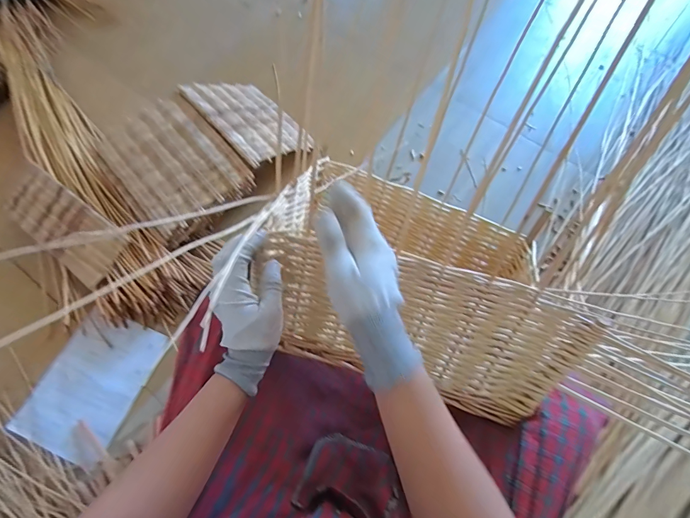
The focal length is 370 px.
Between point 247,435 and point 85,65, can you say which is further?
point 85,65

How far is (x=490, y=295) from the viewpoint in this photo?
465 millimetres

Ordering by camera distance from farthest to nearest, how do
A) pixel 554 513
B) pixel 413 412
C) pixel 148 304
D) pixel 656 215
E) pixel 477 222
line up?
1. pixel 656 215
2. pixel 148 304
3. pixel 477 222
4. pixel 554 513
5. pixel 413 412

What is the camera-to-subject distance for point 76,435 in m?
0.81

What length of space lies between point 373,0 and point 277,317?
4.754ft

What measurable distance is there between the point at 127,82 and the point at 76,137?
38.3 cm

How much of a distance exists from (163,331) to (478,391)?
74.3 centimetres

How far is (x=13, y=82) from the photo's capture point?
1061 mm

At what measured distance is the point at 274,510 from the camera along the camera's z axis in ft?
1.54

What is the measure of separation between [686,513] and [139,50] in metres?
1.96

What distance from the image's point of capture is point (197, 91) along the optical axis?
998 millimetres

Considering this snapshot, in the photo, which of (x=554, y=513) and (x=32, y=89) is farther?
(x=32, y=89)

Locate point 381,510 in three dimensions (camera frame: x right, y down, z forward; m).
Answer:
(0.047, 0.328, 0.485)

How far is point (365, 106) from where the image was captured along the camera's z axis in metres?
1.49

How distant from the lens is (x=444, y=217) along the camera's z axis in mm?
722

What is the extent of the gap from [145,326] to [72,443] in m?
0.28

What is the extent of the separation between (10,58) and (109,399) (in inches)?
42.48

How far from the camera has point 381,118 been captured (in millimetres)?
1514

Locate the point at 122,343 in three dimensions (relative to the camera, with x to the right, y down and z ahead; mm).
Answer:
(-543, 206, 891)

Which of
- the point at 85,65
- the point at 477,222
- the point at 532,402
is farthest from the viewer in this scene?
the point at 85,65

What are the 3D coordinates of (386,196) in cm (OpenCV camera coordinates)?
(8.0, -11.9, 72.9)

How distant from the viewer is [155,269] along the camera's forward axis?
860 mm

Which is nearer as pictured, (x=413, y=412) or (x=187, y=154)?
(x=413, y=412)
